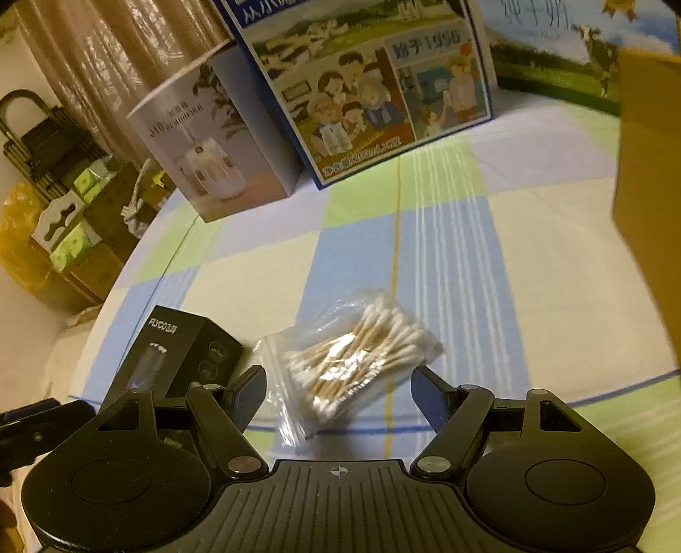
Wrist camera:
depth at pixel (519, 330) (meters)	0.158
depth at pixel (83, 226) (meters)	0.772
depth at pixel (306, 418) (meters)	0.162
